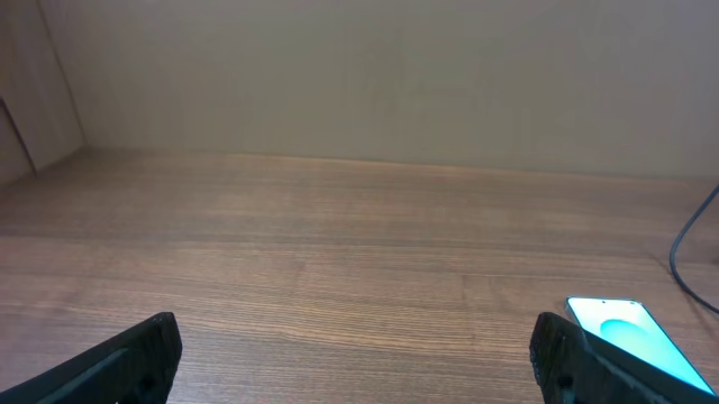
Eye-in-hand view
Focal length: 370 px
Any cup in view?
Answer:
No
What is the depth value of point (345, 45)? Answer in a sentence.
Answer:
Measured from the camera, point (345, 45) is 21.7 inches away.
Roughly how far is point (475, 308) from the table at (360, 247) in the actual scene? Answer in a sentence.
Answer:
Measured point to point, point (475, 308) and the table at (360, 247) are 5.6 inches apart.
